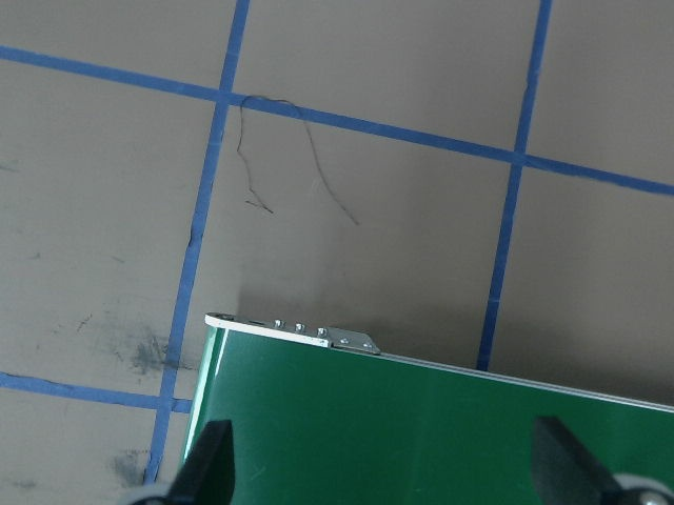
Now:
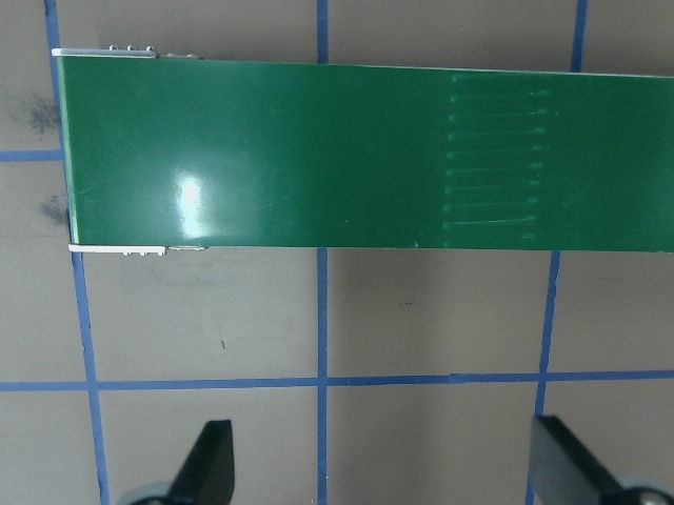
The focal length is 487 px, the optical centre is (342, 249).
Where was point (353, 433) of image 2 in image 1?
out of view
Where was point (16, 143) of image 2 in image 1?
[107, 381]
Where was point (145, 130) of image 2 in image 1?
[296, 428]
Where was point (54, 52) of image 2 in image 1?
[212, 321]
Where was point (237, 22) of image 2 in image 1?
[401, 290]
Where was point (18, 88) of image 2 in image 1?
[130, 318]
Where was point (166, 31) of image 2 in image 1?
[321, 285]
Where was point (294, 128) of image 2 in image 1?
[472, 451]
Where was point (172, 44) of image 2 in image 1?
[323, 299]
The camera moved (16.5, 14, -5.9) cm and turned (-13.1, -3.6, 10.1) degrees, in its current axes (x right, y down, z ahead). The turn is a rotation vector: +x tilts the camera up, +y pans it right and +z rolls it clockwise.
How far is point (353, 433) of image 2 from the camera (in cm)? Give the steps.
Match in image 1: out of view, so can't triangulate
Estimated depth ≈ 53.8 cm
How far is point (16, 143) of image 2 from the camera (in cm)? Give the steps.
Match in image 1: (107, 381)
Lens distortion: small
With the camera's turn undone = (107, 381) rotated by (13.1, 3.6, -10.1) degrees = (168, 299)
Disparity in y = 299 − 143 = 156 px
Pixels from centre = 299 − 249 = 50 px
Depth = (focal length × move down − pixels from centre × move ahead) ÷ disparity = (487 × 14 − 50 × (-5.9)) ÷ 156 = (6818 − (-295)) ÷ 156 = 7113 ÷ 156 = 45.6 cm
